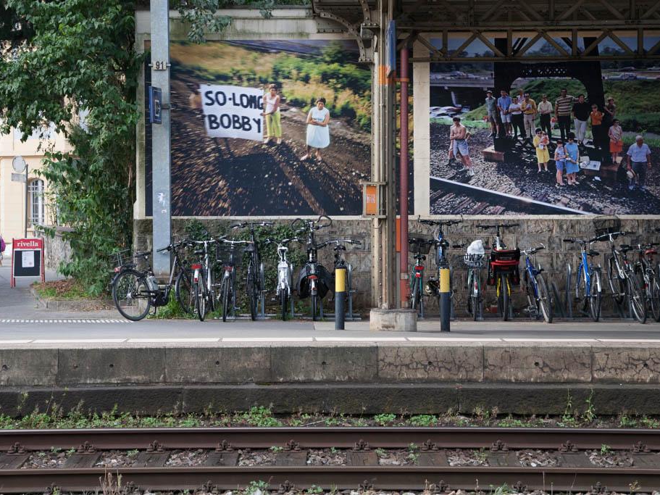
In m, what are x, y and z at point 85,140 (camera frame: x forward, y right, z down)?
(17.55, -4.53, -1.98)

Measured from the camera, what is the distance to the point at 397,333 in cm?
1246

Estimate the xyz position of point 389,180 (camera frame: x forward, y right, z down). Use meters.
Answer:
(13.24, 0.83, -0.93)

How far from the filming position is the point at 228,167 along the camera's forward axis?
16.2m

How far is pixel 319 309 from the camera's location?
15431 mm

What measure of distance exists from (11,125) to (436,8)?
306 inches

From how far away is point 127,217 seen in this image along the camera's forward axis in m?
17.8

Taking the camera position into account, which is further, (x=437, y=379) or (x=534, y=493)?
(x=437, y=379)

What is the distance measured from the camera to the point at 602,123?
16.1m

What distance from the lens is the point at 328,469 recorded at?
792cm

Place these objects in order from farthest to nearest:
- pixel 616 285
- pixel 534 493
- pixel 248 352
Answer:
pixel 616 285
pixel 248 352
pixel 534 493

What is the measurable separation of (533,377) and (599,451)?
1588mm

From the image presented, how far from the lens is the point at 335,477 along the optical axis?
7.89 metres

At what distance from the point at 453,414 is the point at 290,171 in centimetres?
724

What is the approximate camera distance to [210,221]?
16.1 m

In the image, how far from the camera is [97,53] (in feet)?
53.2

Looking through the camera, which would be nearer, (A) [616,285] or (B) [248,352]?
(B) [248,352]

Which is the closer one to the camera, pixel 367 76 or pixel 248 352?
pixel 248 352

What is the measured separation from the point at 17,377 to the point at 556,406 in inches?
225

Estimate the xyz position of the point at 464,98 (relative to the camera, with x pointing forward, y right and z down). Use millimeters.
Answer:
(16129, 2289, -2549)

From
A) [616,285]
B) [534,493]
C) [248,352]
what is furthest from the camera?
[616,285]

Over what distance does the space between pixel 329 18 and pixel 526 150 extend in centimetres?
404

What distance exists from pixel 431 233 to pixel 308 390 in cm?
653
